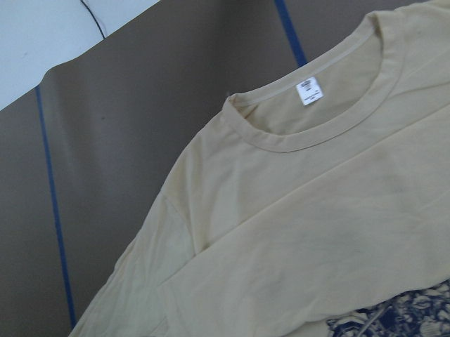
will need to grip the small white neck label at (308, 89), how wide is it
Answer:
Probably around 2.1cm.
